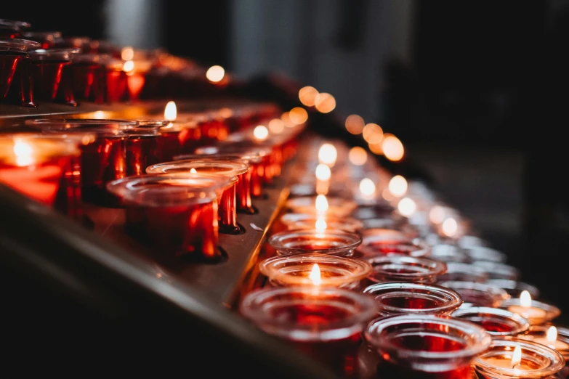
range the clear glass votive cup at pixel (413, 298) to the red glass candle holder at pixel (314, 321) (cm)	10
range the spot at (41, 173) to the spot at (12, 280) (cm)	9
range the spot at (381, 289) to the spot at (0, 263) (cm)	25
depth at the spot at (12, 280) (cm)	36
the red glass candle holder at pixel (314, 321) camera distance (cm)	44
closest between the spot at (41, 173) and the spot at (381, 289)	spot at (41, 173)
